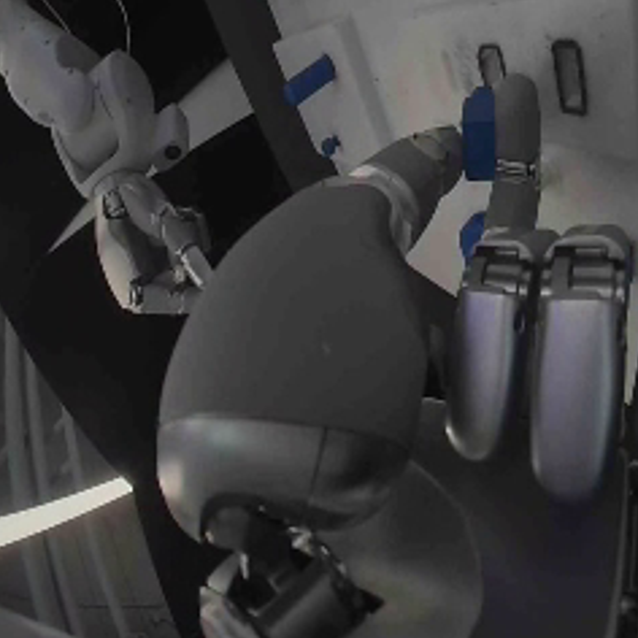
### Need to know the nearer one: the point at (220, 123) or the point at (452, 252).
The point at (452, 252)

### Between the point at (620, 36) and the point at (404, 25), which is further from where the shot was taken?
The point at (404, 25)

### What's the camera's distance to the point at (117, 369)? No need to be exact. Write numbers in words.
One hundred seventy-six centimetres

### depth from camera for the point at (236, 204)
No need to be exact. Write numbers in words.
One hundred eighty-one centimetres

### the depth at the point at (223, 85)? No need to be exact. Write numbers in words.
One hundred fifty-nine centimetres

